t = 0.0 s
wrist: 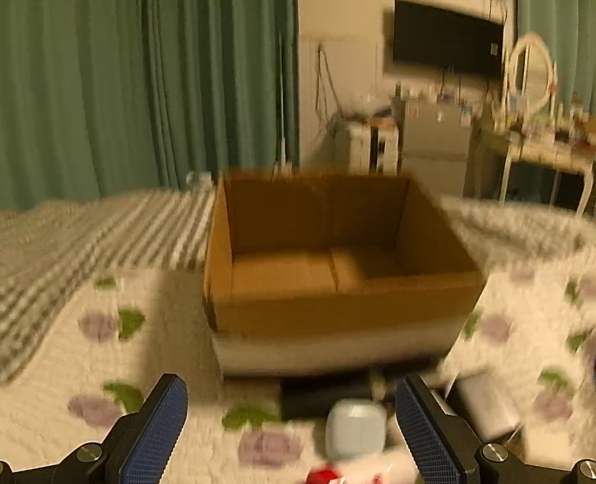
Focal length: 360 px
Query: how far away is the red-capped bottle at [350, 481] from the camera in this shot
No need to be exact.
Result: 0.20 m.
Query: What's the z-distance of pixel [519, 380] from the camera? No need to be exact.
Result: 0.29 m.
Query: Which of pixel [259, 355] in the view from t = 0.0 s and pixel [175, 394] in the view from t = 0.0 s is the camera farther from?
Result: Pixel [259, 355] in the view from t = 0.0 s.
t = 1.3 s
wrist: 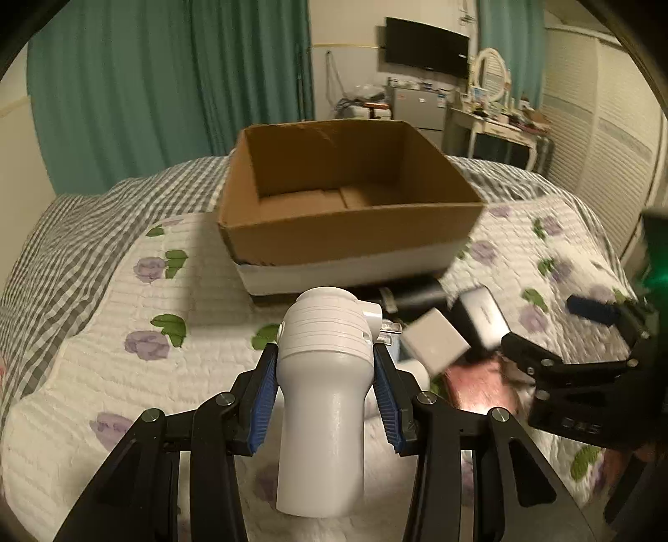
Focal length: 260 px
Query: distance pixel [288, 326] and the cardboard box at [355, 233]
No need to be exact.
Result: 0.10 m.
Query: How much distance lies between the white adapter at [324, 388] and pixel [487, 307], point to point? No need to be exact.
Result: 0.20 m.
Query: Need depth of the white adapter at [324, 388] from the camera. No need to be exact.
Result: 0.08 m.
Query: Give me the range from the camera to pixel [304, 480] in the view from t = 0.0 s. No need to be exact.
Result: 0.22 m.
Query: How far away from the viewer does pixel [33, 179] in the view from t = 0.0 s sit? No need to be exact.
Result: 1.03 m.
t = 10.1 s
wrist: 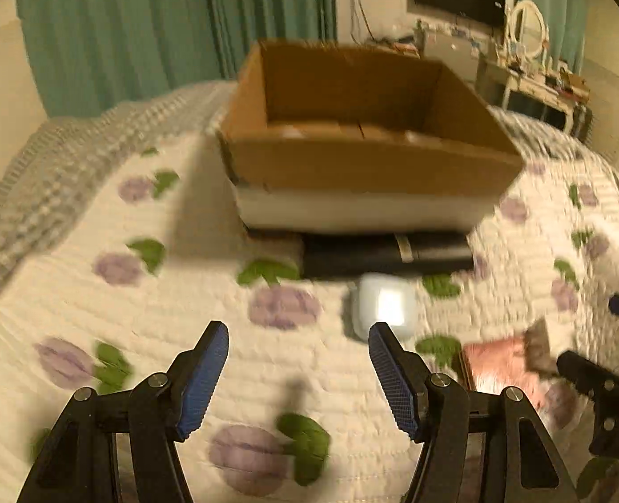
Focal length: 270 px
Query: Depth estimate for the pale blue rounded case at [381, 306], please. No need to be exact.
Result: 0.18 m.
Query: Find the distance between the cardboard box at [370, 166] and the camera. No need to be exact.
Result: 0.15 m.
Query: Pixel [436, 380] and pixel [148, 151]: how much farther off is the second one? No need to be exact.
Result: 0.21 m.
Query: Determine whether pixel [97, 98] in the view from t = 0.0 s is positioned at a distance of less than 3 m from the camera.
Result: Yes.
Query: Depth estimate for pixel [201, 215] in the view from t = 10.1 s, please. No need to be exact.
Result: 0.24 m.
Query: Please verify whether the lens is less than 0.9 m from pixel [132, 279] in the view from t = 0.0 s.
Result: Yes.
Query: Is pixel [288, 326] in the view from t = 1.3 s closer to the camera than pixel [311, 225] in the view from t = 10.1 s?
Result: Yes.
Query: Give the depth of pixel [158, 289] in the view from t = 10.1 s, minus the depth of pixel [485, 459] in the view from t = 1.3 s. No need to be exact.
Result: 0.13 m.
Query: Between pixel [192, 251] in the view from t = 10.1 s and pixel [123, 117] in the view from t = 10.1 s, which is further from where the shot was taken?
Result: Pixel [123, 117] in the view from t = 10.1 s.
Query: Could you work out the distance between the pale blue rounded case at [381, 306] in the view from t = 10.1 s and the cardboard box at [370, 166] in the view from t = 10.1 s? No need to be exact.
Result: 0.09 m.
